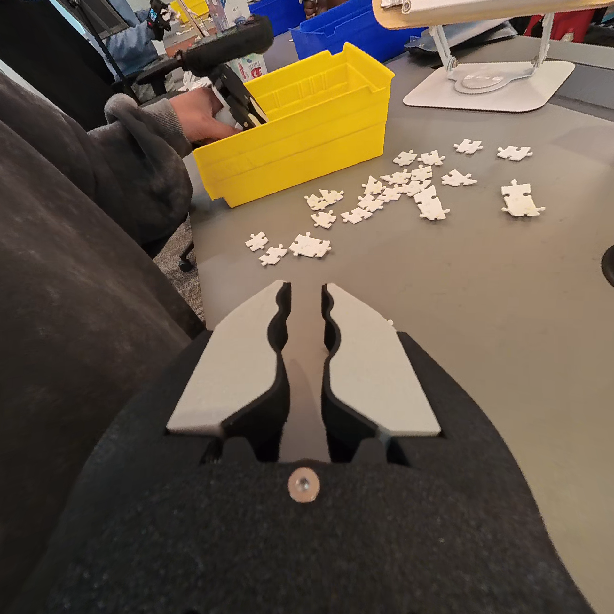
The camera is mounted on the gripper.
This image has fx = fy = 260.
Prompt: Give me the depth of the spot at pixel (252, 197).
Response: Roughly 42.6cm.

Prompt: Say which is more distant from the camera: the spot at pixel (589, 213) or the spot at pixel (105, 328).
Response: Looks like the spot at pixel (589, 213).

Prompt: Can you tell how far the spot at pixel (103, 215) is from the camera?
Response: About 26.2cm from the camera.

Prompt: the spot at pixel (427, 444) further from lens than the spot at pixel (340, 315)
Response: no

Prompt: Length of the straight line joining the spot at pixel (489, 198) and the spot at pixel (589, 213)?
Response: They're about 9.1cm apart.

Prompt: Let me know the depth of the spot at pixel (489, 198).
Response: About 31.2cm.

